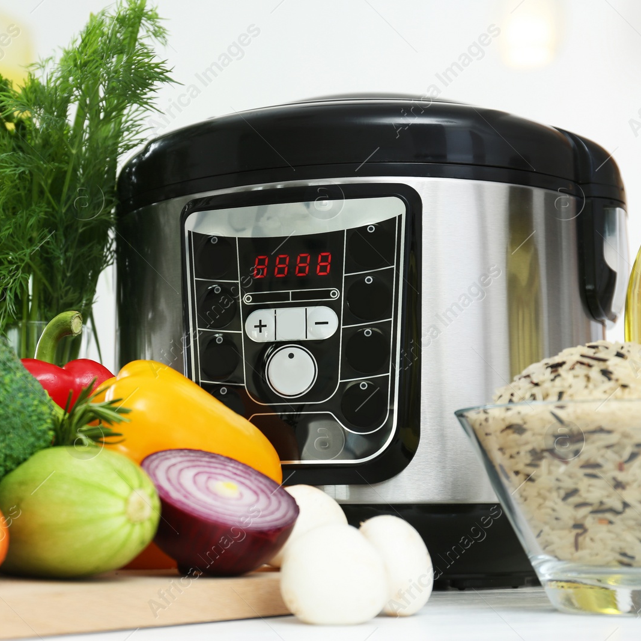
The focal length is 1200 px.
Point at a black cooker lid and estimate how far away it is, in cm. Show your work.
Position in the image: (365, 148)
Endpoints: (127, 163), (607, 152)
Span in the image = √((607 - 127)² + (163 - 152)²) = 480 px
Real span ≈ 27.2 cm
Distance = focal length × real span / span in the image = 1200 × 27.2 / 480 = 68.0 cm
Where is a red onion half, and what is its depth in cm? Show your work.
Position in the image: (218, 511)
Endpoints: (141, 465), (279, 546)
Span in the image = √((279 - 141)² + (546 - 465)²) = 160 px
Real span ≈ 7.5 cm
Distance = focal length × real span / span in the image = 1200 × 7.5 / 160 = 56.2 cm
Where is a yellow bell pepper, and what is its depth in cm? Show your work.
Position in the image: (182, 420)
Endpoints: (101, 385), (280, 461)
Span in the image = √((280 - 101)² + (461 - 385)²) = 194 px
Real span ≈ 10.6 cm
Distance = focal length × real span / span in the image = 1200 × 10.6 / 194 = 65.6 cm
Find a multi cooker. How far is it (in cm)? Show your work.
Position in the image: (370, 291)
Endpoints: (121, 211), (601, 337)
Span in the image = √((601 - 121)² + (337 - 211)²) = 496 px
Real span ≈ 27.9 cm
Distance = focal length × real span / span in the image = 1200 × 27.9 / 496 = 67.5 cm
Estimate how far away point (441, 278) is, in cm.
66.7
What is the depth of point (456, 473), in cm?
65.3
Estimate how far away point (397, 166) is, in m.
0.671
